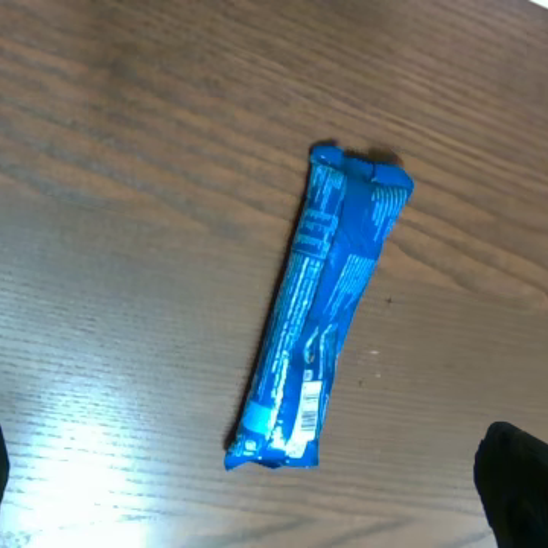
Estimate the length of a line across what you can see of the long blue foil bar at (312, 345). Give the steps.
Physical size ≈ 18.9 cm
Edges: (278, 466), (365, 160)
Size in the image = √((365 − 278)² + (466 − 160)²) = 318 px
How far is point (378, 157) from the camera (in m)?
0.297
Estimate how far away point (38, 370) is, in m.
0.271
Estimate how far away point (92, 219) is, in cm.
26.0
